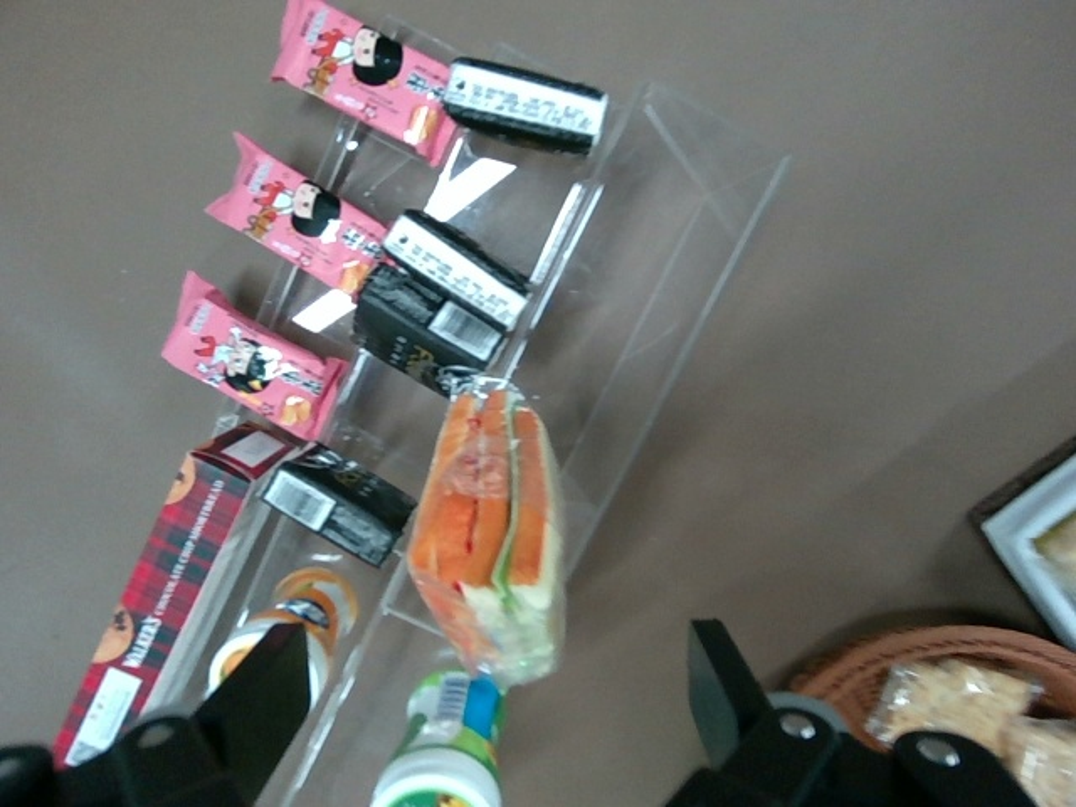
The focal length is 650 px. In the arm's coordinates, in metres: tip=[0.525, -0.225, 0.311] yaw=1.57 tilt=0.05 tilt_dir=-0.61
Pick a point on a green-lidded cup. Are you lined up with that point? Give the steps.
Green-lidded cup: at (441, 755)
Going straight down, the gripper lands at: (525, 518)
Error right in the image ≈ -0.040 m
Error up in the image ≈ -0.112 m
Image right, in the arm's axes = (cos(yaw), sin(yaw)) = (cos(1.57), sin(1.57)) = (0.001, 1.000)
Image up, in the arm's axes = (-sin(yaw), cos(yaw)) = (-1.000, 0.001)
Move = error right · image right + error up · image up = -0.040 · (0.001, 1.000) + (-0.112) · (-1.000, 0.001) = (0.112, -0.040) m
New position = tip + move = (0.525, -0.225) + (0.112, -0.040) = (0.637, -0.265) m
Length of the move = √(0.112² + (-0.040)²) = 0.119 m
Lined up (within 0.02 m)? 0.119 ≥ 0.02, so no
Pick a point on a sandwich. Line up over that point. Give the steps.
Sandwich: at (488, 555)
Going straight down, the gripper lands at: (525, 518)
Error right in the image ≈ -0.013 m
Error up in the image ≈ -0.011 m
Image right, in the arm's axes = (cos(yaw), sin(yaw)) = (cos(1.57), sin(1.57)) = (0.001, 1.000)
Image up, in the arm's axes = (-sin(yaw), cos(yaw)) = (-1.000, 0.001)
Move = error right · image right + error up · image up = -0.013 · (0.001, 1.000) + (-0.011) · (-1.000, 0.001) = (0.011, -0.013) m
New position = tip + move = (0.525, -0.225) + (0.011, -0.013) = (0.536, -0.238) m
Length of the move = √(0.011² + (-0.013)²) = 0.017 m
Already lined up (within 0.02 m)? 0.017 < 0.02, so yes
